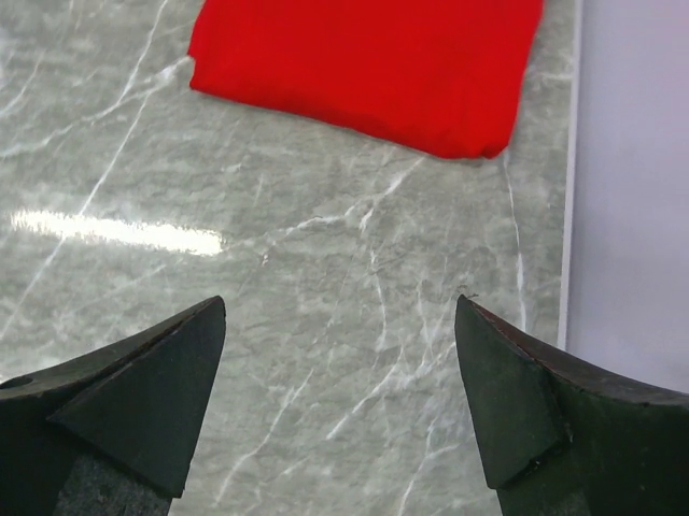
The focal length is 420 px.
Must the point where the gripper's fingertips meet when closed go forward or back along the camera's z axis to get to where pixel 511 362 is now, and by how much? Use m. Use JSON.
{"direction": "back", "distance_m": 0.054}

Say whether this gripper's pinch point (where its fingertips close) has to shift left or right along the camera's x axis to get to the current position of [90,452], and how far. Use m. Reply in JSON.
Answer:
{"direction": "left", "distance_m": 0.042}

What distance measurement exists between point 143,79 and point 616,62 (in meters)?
0.415

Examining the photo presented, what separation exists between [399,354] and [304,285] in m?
0.100

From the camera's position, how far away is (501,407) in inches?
4.05

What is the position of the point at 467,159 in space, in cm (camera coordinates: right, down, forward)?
(10.3, -8.7, 38.1)

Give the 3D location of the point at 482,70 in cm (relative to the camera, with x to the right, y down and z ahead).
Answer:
(10.7, -15.2, 34.6)

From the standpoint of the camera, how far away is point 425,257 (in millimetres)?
369

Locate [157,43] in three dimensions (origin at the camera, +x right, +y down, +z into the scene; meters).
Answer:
(-0.173, -0.189, 0.373)

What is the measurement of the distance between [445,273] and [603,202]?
150 mm

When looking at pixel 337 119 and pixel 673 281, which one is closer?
pixel 673 281

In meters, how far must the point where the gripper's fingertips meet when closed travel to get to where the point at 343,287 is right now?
0.212

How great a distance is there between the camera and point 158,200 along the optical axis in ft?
1.175

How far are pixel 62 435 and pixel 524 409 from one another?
86 mm

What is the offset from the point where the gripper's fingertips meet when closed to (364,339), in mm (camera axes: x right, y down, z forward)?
(15, 52, 208)

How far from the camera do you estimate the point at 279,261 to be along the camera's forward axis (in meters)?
0.360

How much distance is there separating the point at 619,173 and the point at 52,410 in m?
0.399

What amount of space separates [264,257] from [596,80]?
0.344m

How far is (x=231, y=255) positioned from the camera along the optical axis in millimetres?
357

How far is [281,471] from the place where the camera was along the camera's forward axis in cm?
34.2

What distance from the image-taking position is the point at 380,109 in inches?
13.79

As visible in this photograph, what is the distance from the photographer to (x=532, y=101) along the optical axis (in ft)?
1.283

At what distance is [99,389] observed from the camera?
0.077 m

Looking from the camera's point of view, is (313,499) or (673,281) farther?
(313,499)
